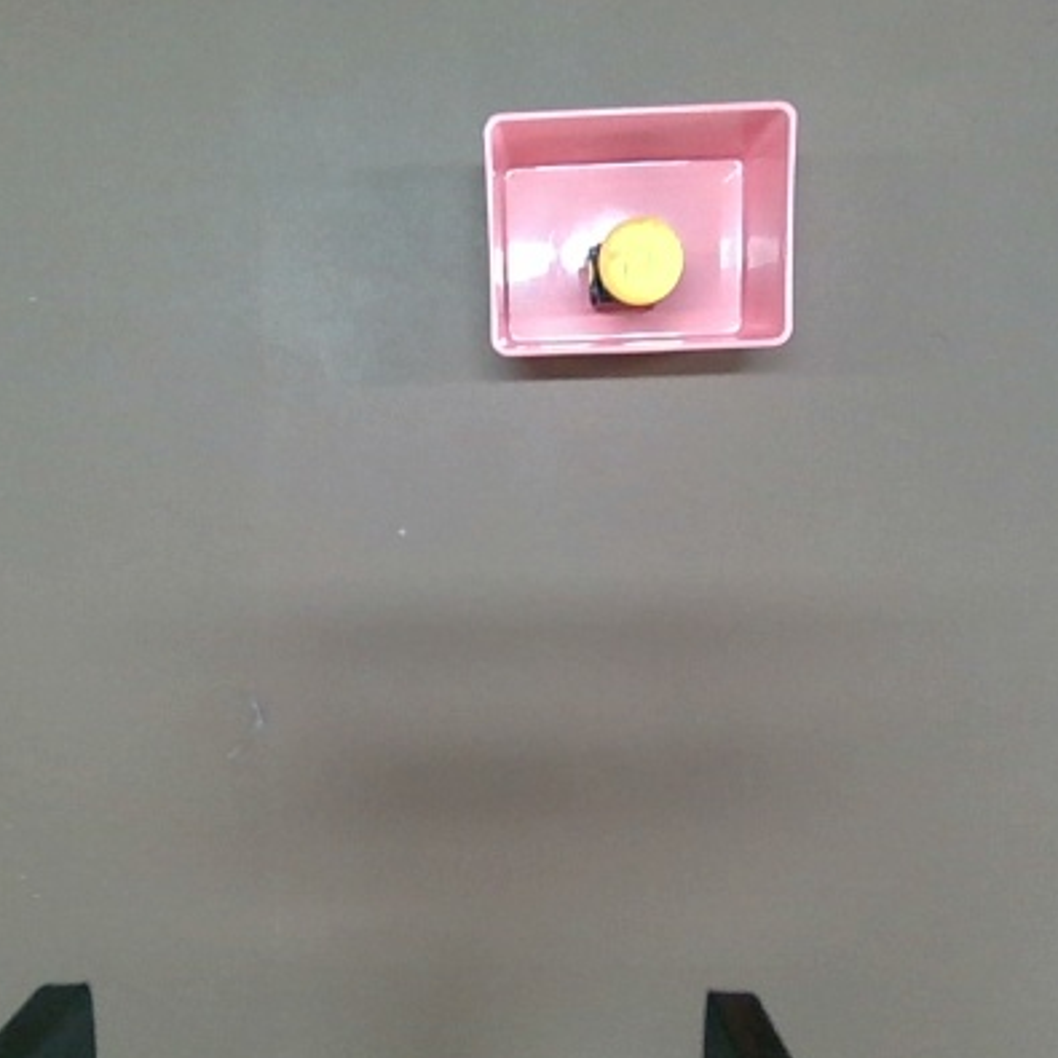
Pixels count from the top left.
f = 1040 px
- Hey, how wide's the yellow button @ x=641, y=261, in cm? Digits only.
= 4.0
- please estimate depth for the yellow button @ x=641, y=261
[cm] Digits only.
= 47.7
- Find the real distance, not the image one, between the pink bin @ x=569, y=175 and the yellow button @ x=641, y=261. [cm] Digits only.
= 10.0
